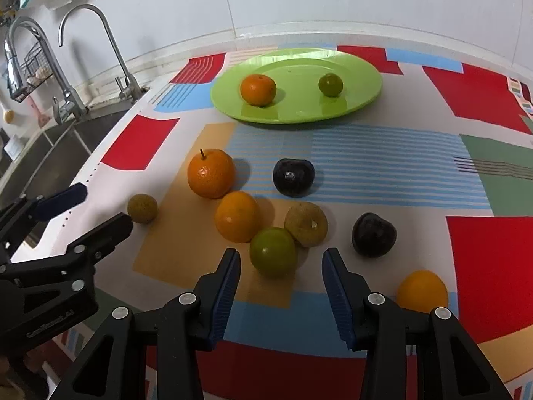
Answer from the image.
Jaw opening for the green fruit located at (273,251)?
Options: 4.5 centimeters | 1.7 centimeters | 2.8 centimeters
2.8 centimeters
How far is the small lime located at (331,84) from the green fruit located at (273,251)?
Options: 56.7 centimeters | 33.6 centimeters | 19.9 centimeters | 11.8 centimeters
19.9 centimeters
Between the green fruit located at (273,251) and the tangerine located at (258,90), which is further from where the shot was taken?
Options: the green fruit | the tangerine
the tangerine
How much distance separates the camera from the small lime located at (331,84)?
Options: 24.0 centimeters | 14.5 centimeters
24.0 centimeters
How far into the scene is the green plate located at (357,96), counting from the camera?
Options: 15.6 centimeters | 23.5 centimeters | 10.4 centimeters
23.5 centimeters
